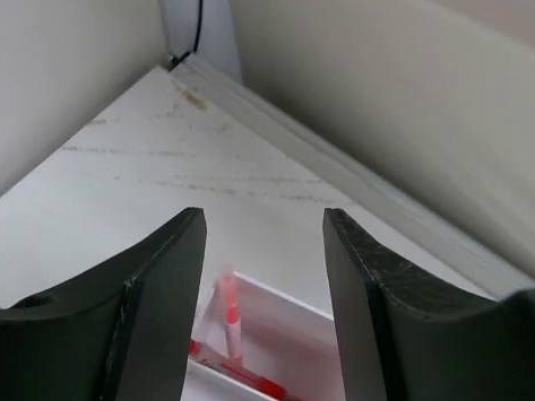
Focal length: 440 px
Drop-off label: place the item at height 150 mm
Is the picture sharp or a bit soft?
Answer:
The picture is somewhat soft and blurry, with little fine detail.
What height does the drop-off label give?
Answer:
150 mm
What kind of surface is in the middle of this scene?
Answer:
It is a flat, pale white surface with some scuffs and dark streaks on it.
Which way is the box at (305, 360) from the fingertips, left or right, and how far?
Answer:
Close to 2.4 centimetres right.
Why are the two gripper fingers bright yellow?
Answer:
They aren't yellow; they're black.
